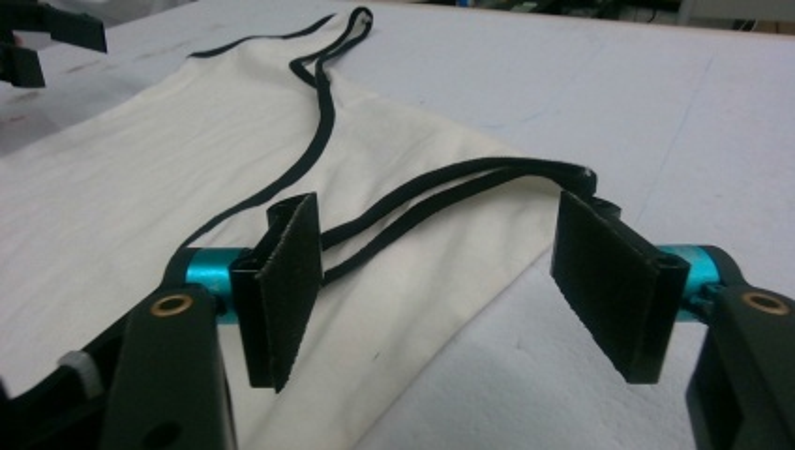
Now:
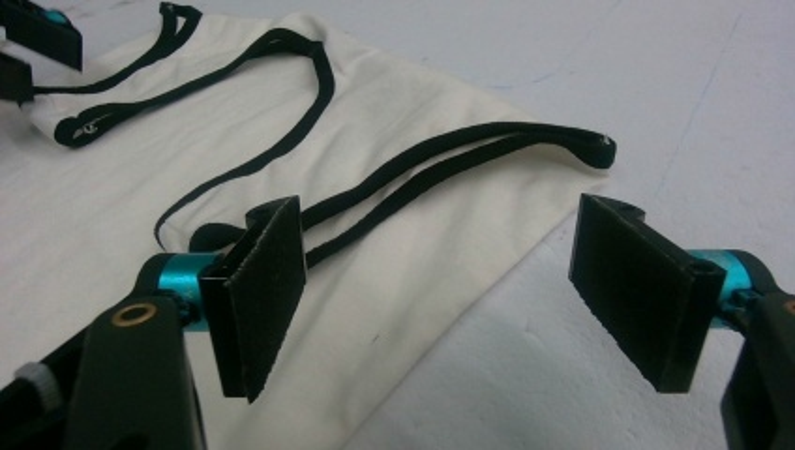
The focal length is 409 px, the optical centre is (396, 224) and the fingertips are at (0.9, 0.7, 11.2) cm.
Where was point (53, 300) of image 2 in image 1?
[77, 327]
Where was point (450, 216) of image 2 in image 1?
[446, 244]
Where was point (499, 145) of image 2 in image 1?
[489, 178]
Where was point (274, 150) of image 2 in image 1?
[283, 180]
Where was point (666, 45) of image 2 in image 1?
[644, 87]
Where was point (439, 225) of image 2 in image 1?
[436, 252]
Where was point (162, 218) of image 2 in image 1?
[181, 247]
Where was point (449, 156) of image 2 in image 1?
[444, 188]
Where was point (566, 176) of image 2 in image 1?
[552, 206]
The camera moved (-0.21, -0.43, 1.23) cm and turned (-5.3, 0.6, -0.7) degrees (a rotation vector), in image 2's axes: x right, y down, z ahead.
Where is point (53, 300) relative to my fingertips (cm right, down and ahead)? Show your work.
Same point in image 1: (77, 327)
Lens distortion: small
With the camera's turn undone = (77, 327) rotated by (5.3, -0.6, 0.7) degrees = (75, 284)
Shift in x = 75 − 53 = 22 px
Pixels from centre = 75 − 396 = -321 px
Depth = (focal length × move right − pixels from centre × move ahead) / shift = (409 × (-0.21) − (-321) × 1.23) / 22 = (-85.89 − (-394.83)) / 22 = 308.94 / 22 = 14.0 cm
Right of the camera ≈ -11.9 cm
Down from the camera ≈ 2.7 cm
From the fingertips = (right, down, depth) − fingertips = (-11.9, 2.7, 14.0) − (0.9, 0.7, 11.2) = (-12.8, 2.0, 2.8) cm
Would the fingertips close on that exact spot? no
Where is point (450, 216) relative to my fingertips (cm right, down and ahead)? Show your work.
Same point in image 1: (446, 244)
Lens distortion: small
With the camera's turn undone = (446, 244) rotated by (5.3, -0.6, 0.7) degrees = (442, 207)
Shift in y = 207 − 216 = -9 px, too small to triangulate
Depth ≈ 15.8 cm
Right of the camera = (x − centre x) × depth / focal length = (450 − 396) × 15.8 / 409 = 2.1 cm
Down from the camera = (y − centre y) × depth / focal length = (216 − 224) × 15.8 / 409 = -0.3 cm
From the fingertips = (right, down, depth) − fingertips = (2.1, -0.3, 15.8) − (0.9, 0.7, 11.2) = (1.2, -1.0, 4.6) cm
Would the fingertips close on that exact spot? no
